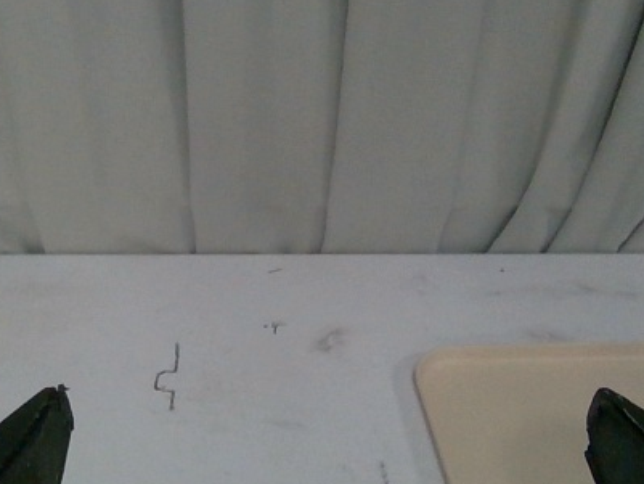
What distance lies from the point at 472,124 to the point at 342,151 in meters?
0.11

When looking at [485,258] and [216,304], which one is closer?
[216,304]

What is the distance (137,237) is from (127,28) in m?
0.20

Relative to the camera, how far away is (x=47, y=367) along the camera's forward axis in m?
0.46

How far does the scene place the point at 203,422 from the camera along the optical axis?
1.400 feet

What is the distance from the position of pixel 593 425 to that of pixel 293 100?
431 mm

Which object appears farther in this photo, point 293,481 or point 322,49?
point 322,49

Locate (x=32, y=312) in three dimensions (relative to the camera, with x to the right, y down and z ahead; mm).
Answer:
(-242, 59, 515)

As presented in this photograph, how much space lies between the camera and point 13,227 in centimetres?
56.6

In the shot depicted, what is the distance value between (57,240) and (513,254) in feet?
1.42

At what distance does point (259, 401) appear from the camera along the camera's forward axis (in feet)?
1.47

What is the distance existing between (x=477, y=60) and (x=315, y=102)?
127 millimetres

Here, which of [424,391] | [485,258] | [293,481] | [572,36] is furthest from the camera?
[485,258]

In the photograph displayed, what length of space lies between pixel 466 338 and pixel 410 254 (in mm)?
126

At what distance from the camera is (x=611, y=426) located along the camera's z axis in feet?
0.32

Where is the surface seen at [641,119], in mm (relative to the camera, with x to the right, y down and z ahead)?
(254, -98, 539)

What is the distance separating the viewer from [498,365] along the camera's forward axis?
0.49 metres

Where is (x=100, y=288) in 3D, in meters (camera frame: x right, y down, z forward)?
(-0.196, 0.041, 0.550)

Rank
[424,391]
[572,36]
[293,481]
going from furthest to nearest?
[572,36], [424,391], [293,481]

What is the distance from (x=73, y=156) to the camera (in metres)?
0.52

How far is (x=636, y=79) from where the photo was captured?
520mm

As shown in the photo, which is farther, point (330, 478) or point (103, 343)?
point (103, 343)

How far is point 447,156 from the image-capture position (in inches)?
21.60
